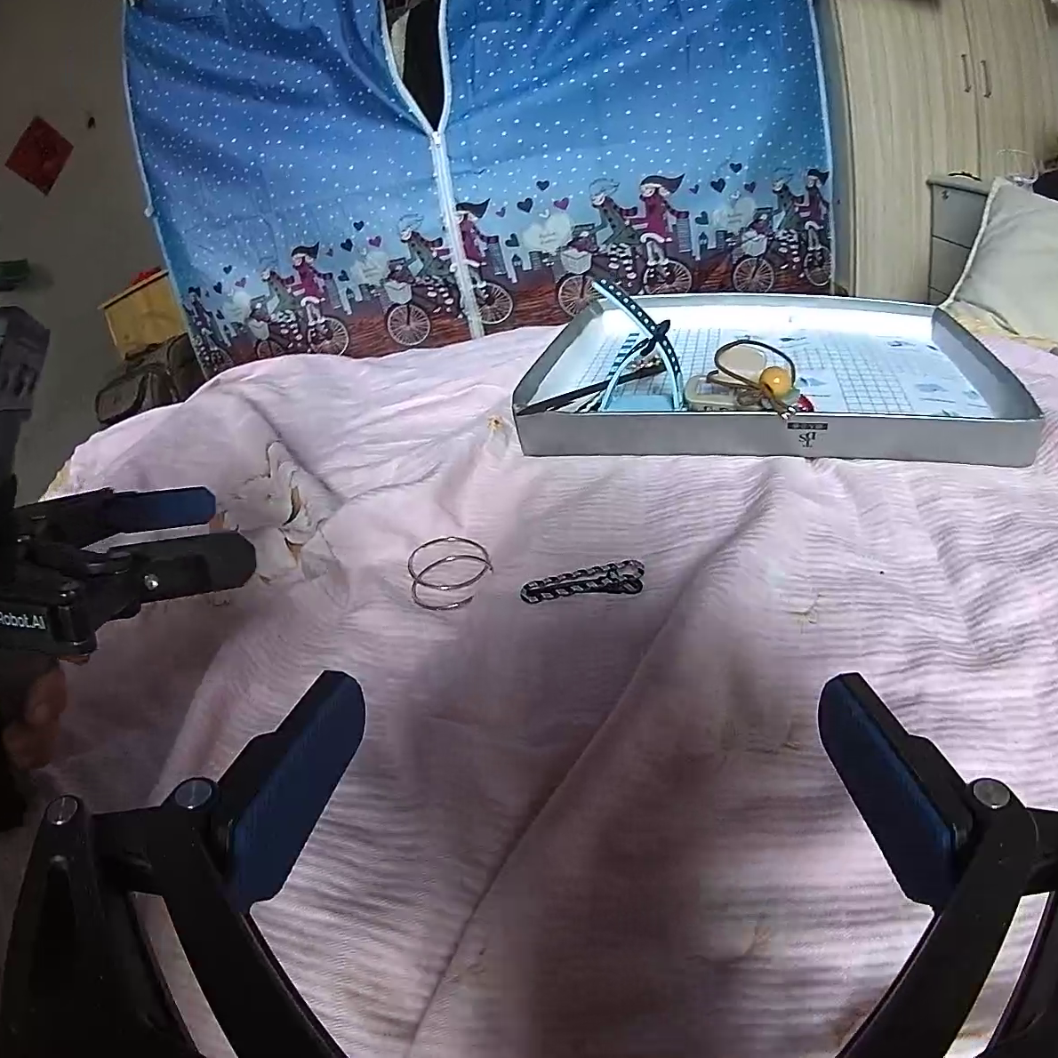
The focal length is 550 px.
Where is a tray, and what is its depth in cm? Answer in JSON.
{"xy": [779, 438], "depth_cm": 30.3}
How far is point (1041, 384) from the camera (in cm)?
31.6
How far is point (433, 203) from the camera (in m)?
0.897
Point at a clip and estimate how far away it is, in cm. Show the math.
Position in the image: (581, 587)
Endpoints: (521, 587), (643, 576)
Size in the image = √((643 − 521)² + (587 − 576)²) = 122 px
True size ≈ 5.8 cm
Depth = focal length × true size ÷ size in the image = 550 × 5.8 ÷ 122 = 26.1 cm
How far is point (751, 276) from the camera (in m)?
1.016
